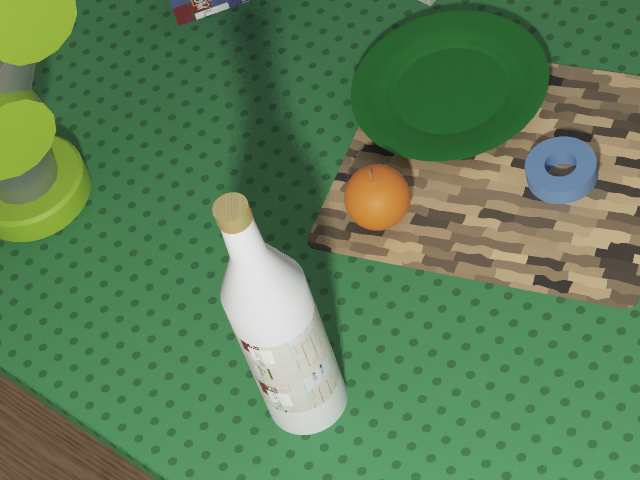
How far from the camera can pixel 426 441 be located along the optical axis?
1595mm

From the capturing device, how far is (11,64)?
1.698 meters

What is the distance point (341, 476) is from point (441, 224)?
0.961ft

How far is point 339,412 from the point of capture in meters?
1.626

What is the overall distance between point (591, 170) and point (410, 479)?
369mm

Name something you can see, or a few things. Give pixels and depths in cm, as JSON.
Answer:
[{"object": "plate", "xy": [449, 85], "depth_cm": 184.2}, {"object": "bottle", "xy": [277, 325], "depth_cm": 148.6}]

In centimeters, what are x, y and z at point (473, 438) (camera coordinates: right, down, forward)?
(14.0, 18.1, 158.6)

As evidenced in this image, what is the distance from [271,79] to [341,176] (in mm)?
170

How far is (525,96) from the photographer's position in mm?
1801

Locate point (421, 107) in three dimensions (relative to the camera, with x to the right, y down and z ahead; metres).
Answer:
(0.107, -0.139, 1.832)

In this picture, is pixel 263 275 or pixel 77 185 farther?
pixel 77 185

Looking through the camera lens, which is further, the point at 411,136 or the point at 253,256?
the point at 411,136

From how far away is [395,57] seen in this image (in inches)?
73.79

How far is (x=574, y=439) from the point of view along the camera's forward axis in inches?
61.58

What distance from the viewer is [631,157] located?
1740 millimetres

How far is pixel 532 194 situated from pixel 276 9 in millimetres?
413

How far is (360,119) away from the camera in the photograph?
1826 millimetres

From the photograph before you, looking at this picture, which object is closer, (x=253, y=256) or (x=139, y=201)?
(x=253, y=256)
